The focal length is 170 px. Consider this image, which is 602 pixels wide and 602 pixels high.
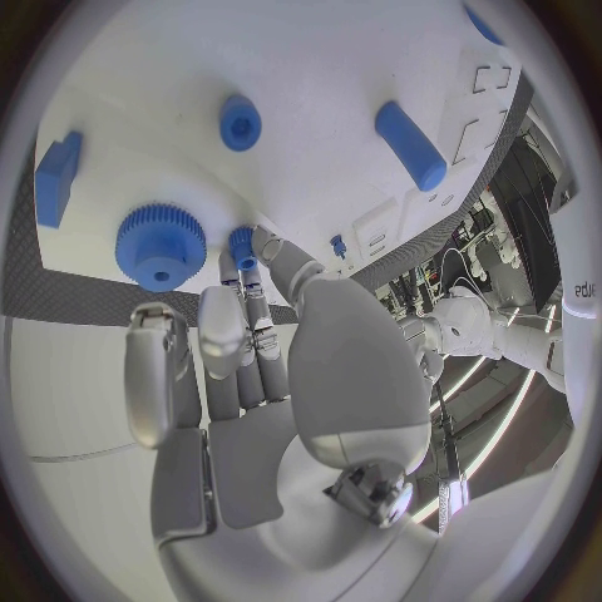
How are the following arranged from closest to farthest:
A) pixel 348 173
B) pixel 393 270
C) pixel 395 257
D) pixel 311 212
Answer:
pixel 348 173 < pixel 311 212 < pixel 395 257 < pixel 393 270

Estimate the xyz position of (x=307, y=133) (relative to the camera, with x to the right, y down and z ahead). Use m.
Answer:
(0.006, -0.067, 0.068)

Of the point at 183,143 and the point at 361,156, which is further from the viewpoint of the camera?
the point at 361,156

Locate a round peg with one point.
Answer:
[241,122]

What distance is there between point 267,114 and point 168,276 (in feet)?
0.316

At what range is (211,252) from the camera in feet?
0.407

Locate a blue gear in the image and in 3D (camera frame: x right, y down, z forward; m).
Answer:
[161, 245], at (-0.076, -0.026, 0.077)

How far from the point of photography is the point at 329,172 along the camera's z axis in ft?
0.319

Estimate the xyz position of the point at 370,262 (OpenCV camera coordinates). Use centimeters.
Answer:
(14.6, -6.0, 30.6)

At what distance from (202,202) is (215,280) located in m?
0.083

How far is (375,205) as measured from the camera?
14.9cm

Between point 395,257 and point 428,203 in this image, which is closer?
point 428,203

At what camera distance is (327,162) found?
89 millimetres

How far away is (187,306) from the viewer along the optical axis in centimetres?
18.3

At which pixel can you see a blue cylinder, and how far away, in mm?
(411, 143), 52 mm

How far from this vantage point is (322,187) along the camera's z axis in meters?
0.108

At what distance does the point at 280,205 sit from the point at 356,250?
0.153m

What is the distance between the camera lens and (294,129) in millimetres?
65

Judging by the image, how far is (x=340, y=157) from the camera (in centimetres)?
8.7

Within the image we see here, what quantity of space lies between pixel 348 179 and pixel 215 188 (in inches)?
3.52

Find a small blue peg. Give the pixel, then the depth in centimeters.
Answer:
(241,245), 11.7 centimeters

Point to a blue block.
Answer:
[55, 176]
